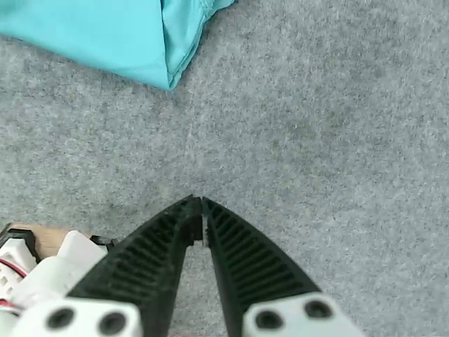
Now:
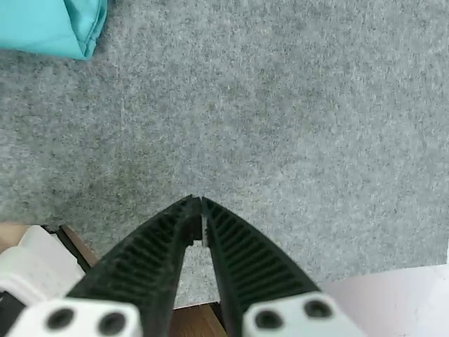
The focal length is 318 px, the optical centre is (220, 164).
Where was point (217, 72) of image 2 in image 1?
[287, 110]
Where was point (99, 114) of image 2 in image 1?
[166, 136]
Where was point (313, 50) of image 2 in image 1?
[388, 98]
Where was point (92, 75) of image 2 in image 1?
[168, 99]
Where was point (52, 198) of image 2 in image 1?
[109, 211]
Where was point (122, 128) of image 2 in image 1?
[185, 153]
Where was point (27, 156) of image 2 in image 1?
[93, 168]
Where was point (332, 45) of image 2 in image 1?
[409, 96]
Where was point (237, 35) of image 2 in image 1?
[314, 75]
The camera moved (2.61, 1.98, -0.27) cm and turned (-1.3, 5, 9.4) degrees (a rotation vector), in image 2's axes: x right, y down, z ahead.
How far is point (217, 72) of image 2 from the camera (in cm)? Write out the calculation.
In image 1: (287, 110)
Lens distortion: small
Without the rotation = (287, 110) rotated by (1.3, -5, -9.4) degrees = (249, 95)
Parallax in x = 249 - 217 = 32 px
Pixels from centre = 249 - 220 = 29 px
Depth = (focal length × move right - pixels from centre × move ahead) / parallax = (318 × 2.61 - 29 × (-0.27)) / 32 = (829.98 - (-7.83)) / 32 = 837.81 / 32 = 26.2 cm
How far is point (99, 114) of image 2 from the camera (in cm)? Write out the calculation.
In image 1: (166, 136)
Lens distortion: small
Without the rotation = (166, 136) rotated by (1.3, -5, -9.4) degrees = (132, 140)
Parallax in x = 132 - 99 = 33 px
Pixels from centre = 132 - 220 = -88 px
Depth = (focal length × move right - pixels from centre × move ahead) / parallax = (318 × 2.61 - (-88) × (-0.27)) / 33 = (829.98 - 23.76) / 33 = 806.22 / 33 = 24.4 cm
